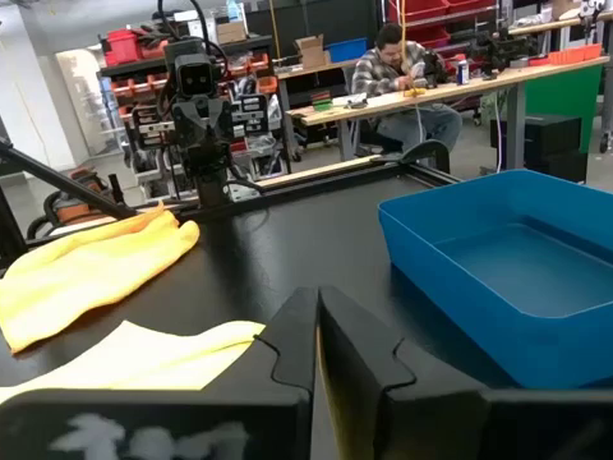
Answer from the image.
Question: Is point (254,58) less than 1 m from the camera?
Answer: No.

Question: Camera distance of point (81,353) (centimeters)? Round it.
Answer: About 41 cm.

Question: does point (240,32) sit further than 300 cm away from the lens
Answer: No.

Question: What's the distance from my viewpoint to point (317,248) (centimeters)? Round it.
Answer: About 55 cm.

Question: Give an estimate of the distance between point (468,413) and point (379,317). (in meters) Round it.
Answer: About 0.37 m.

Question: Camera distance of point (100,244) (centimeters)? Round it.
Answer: About 61 cm.

